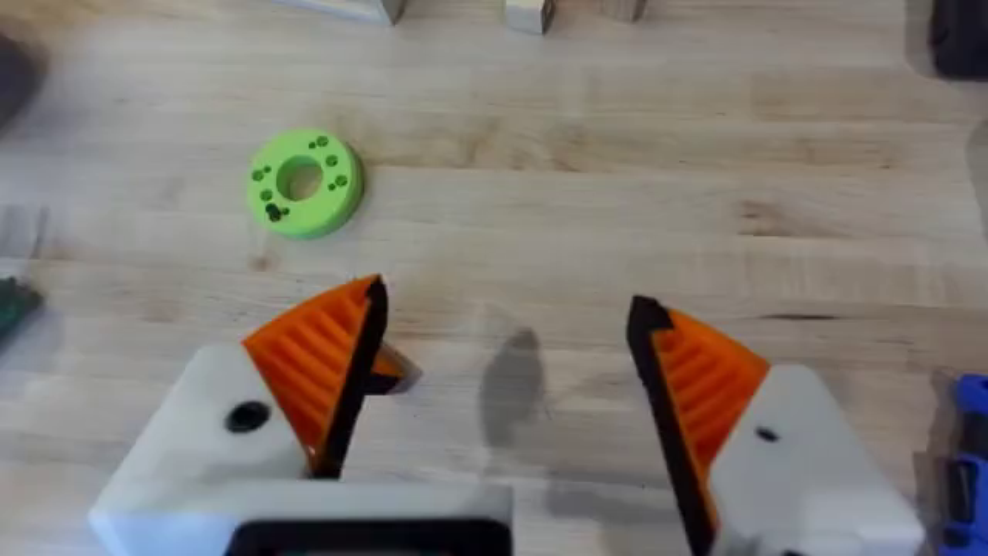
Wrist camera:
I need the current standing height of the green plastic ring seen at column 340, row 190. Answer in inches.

1.0 inches

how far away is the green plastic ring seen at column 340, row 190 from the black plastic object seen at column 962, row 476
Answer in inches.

17.9 inches

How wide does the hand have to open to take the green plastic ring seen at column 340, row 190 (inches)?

3.6 inches

